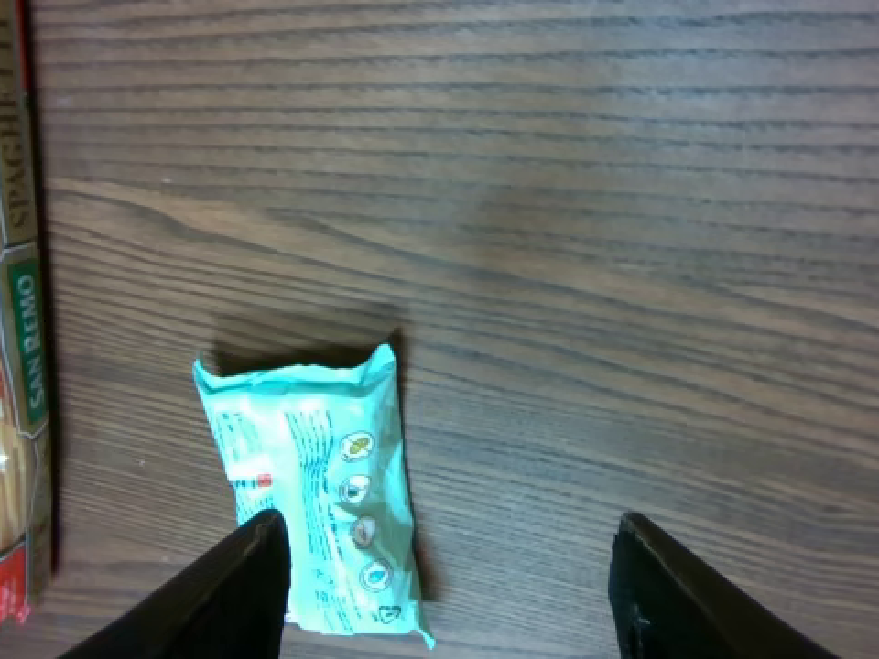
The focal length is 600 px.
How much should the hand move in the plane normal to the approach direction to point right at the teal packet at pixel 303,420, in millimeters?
Shift 51 millimeters to the left and 45 millimeters down.
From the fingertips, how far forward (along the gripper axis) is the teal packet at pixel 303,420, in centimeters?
10.4 centimeters in the pointing direction.
